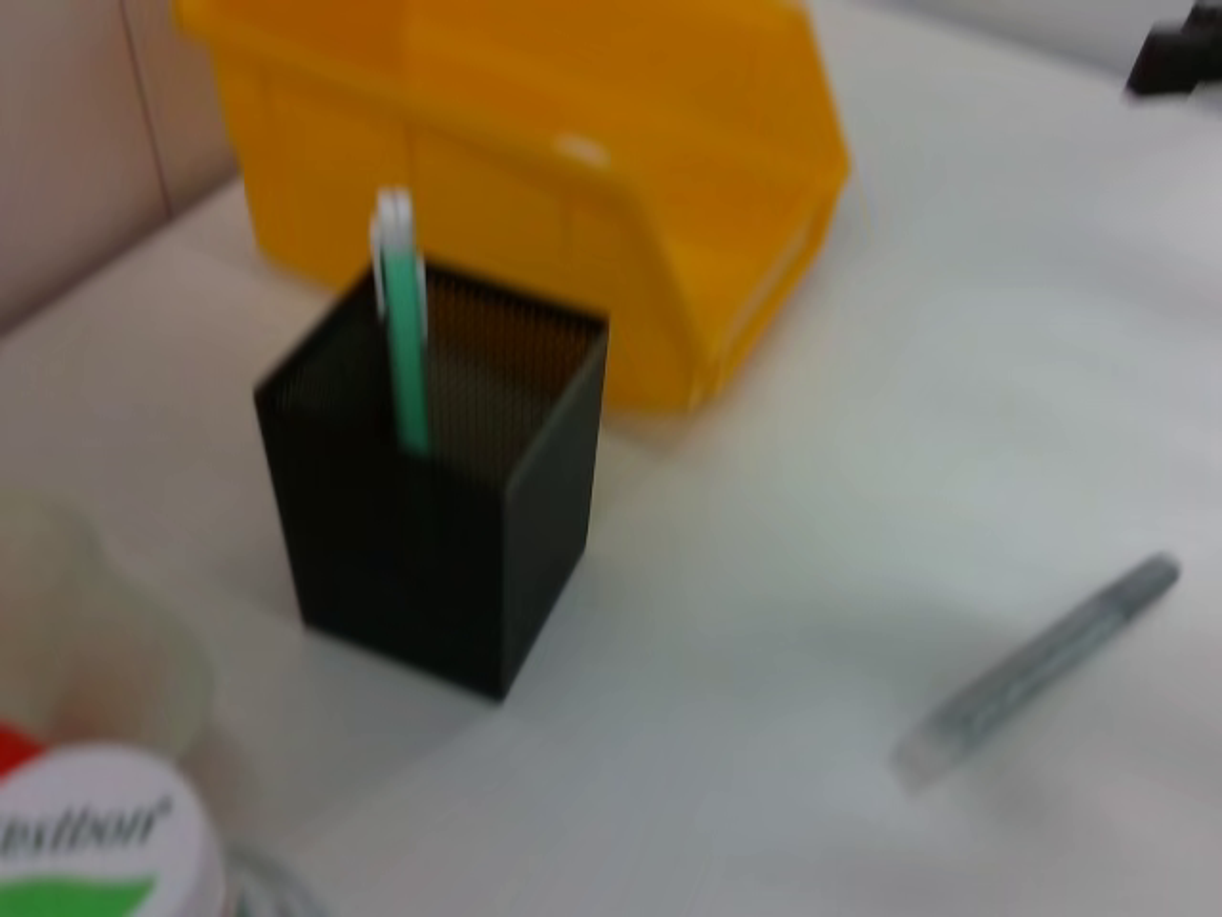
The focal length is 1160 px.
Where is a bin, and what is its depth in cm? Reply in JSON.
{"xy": [600, 211], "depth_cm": 37.0}
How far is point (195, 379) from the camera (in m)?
0.443
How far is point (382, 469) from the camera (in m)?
0.292
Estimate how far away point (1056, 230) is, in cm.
55.3
